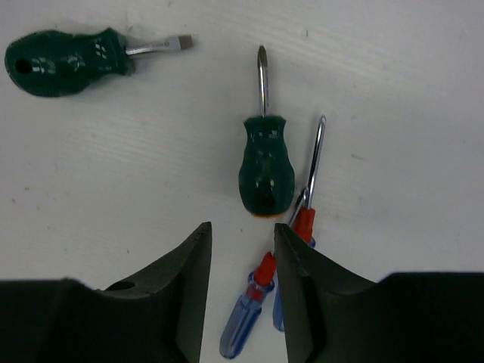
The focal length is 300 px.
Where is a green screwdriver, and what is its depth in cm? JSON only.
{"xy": [266, 174], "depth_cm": 16.8}
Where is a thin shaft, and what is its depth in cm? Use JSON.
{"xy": [321, 124], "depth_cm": 18.4}
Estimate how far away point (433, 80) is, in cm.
17.5
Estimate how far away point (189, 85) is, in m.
0.18
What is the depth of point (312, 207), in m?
0.20
